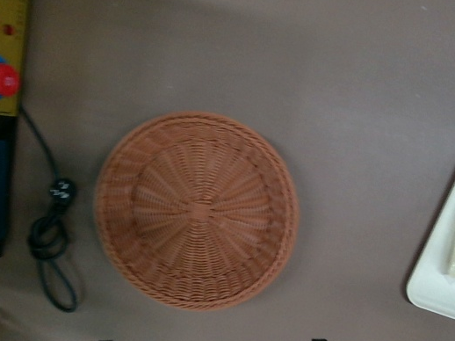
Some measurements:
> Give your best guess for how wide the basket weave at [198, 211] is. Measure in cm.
I'd say 29.2 centimetres.
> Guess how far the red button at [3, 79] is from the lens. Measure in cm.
Depth: 44.2 centimetres.
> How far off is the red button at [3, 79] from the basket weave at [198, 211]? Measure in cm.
roughly 30.8 centimetres
